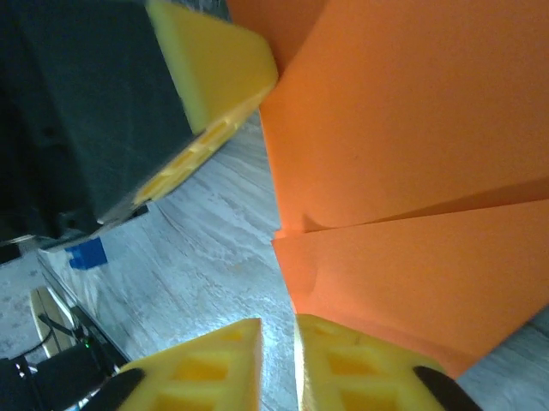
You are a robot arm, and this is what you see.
Query: Find the distance between the surface at x=135, y=315 and the camera. Report lengths in inches. Digits only.
Result: 11.5
Query: Find the distance between the surface at x=349, y=314 and the camera. Report lengths in inches. Digits only.
Result: 4.6
Query: Find the distance between the surface at x=360, y=318 and the camera. Report lengths in inches. Digits only.
Result: 4.5
Query: Find the distance between the surface at x=348, y=18 and the camera. Report lengths in inches. Digits only.
Result: 3.6
Query: Find the distance between the surface at x=213, y=371 and the camera. Report lengths in inches. Digits only.
Result: 2.9
Query: Find the distance between the surface at x=160, y=354 and the camera. Report lengths in inches. Digits only.
Result: 2.8
Query: What's the depth to the surface at x=247, y=235, in inches? Digits only.
Result: 5.8
